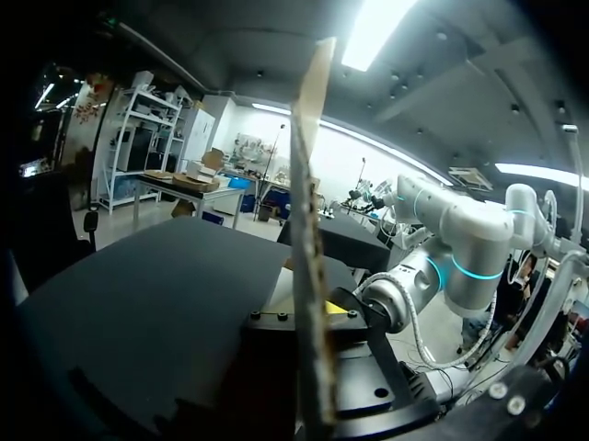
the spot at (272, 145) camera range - 4.53m
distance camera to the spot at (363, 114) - 3.94m
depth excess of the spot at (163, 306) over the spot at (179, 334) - 0.03m
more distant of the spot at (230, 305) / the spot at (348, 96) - the spot at (348, 96)
